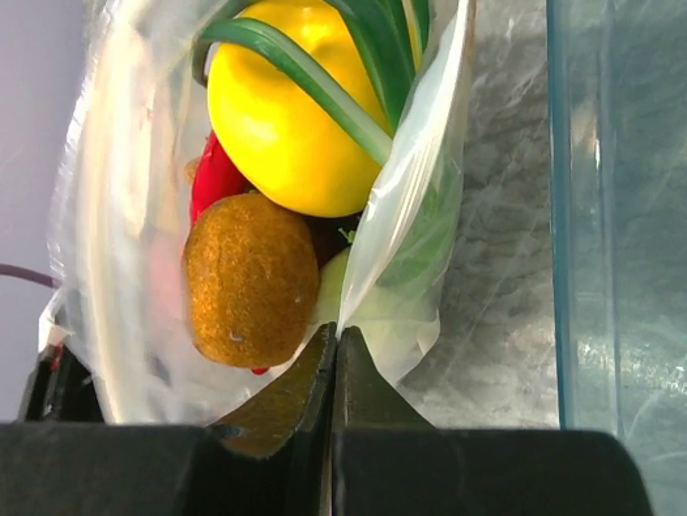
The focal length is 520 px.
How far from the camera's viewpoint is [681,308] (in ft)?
0.588

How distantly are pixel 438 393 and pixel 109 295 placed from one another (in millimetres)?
169

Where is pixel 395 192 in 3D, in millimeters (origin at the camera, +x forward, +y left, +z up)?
(128, -13, 16)

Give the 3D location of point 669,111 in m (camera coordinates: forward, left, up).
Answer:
(0.179, -0.116, 0.052)

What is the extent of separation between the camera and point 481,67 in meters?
0.233

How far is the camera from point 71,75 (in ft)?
2.066

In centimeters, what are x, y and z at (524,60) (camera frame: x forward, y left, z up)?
(21.8, -7.7, 8.4)

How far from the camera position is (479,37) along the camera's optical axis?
23.3cm

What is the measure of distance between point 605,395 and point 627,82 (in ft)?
0.397

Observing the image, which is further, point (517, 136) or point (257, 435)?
point (517, 136)

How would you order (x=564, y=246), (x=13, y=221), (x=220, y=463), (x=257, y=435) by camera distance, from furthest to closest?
(x=13, y=221), (x=564, y=246), (x=257, y=435), (x=220, y=463)

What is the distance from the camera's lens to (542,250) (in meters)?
0.217

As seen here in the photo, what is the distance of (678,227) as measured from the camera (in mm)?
179

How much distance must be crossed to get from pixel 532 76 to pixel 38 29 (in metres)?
0.607

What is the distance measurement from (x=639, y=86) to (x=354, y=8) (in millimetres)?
114

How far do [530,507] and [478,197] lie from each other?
0.219 m

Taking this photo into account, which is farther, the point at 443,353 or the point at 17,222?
the point at 17,222

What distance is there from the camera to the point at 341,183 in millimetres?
163

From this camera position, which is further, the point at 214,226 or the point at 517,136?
the point at 517,136

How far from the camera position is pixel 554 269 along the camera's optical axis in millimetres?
214

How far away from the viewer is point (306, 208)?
0.565ft

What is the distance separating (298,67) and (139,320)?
0.309 feet

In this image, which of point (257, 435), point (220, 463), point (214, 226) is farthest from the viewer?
point (214, 226)
